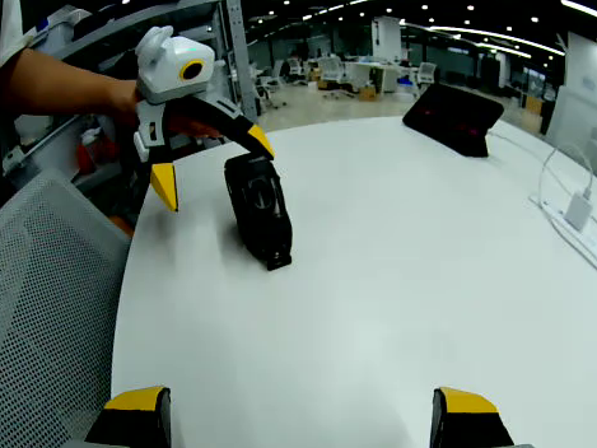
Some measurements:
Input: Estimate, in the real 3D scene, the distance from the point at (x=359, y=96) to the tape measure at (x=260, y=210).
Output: 4.17 m.
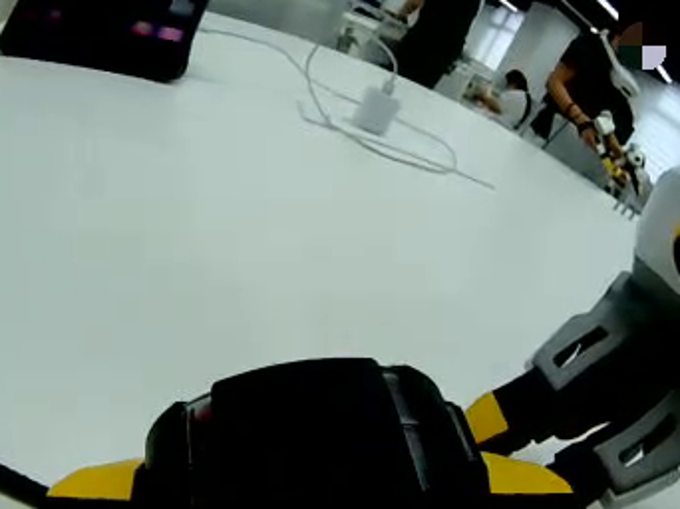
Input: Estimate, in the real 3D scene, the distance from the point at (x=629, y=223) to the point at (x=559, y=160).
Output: 0.38 m.
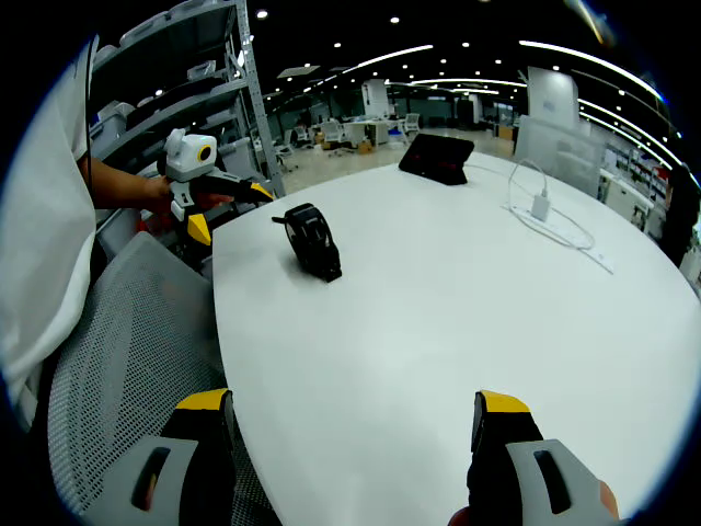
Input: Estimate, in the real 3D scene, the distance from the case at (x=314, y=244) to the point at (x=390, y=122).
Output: 4.64 m.
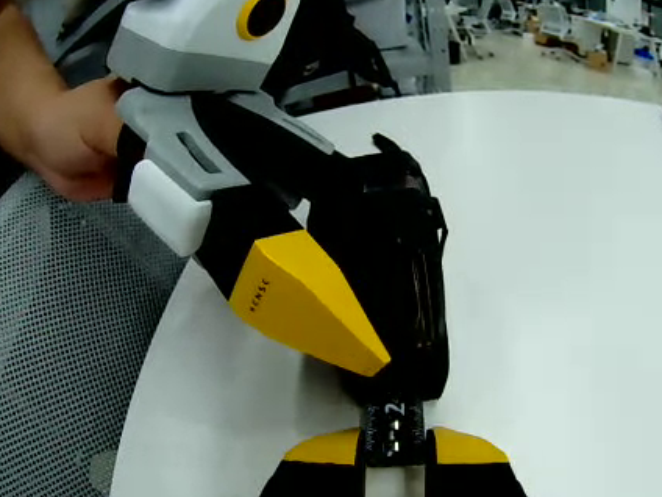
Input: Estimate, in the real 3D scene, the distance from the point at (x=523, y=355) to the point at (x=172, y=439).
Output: 0.19 m.
